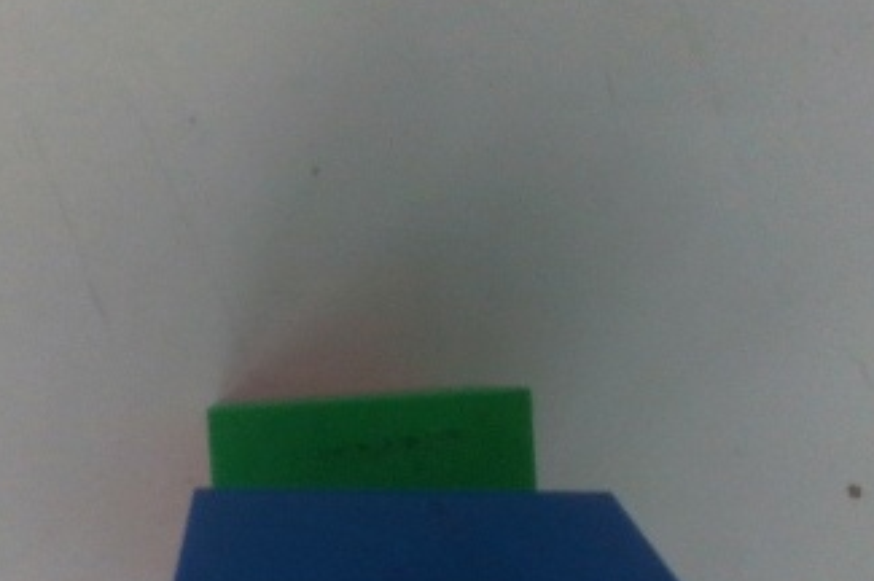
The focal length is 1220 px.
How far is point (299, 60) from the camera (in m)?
0.274
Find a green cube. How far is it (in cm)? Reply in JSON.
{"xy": [442, 437], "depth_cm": 19.5}
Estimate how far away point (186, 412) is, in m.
0.274
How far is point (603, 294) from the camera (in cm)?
28.5
